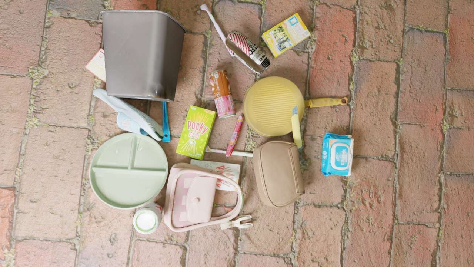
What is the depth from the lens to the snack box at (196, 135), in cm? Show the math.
Edges: (203, 108), (188, 157)
Real size across the line of sight: about 15.7 cm
Size in the image = sqrt((203 - 188)^2 + (157 - 108)^2) = 51 px
Focal length: about 340 px
Distance from the camera = focal length * real size / size in the image = 340 * 15.7 / 51 = 104.7 cm
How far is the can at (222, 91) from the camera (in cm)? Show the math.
Edges: (216, 70), (227, 117)
Real size across the line of sight: about 15.2 cm
Size in the image = sqrt((227 - 216)^2 + (117 - 70)^2) = 48 px
Distance from the camera = focal length * real size / size in the image = 340 * 15.2 / 48 = 107.7 cm
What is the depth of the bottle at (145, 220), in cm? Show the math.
Edges: (149, 202), (149, 233)
Real size across the line of sight: about 8.7 cm
Size in the image = 233 - 202 = 31 px
Distance from the camera = focal length * real size / size in the image = 340 * 8.7 / 31 = 95.4 cm
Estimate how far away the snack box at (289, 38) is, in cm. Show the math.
Edges: (267, 46), (304, 23)
Real size across the line of sight: about 14.3 cm
Size in the image = sqrt((304 - 267)^2 + (46 - 23)^2) = 44 px
Distance from the camera = focal length * real size / size in the image = 340 * 14.3 / 44 = 110.5 cm
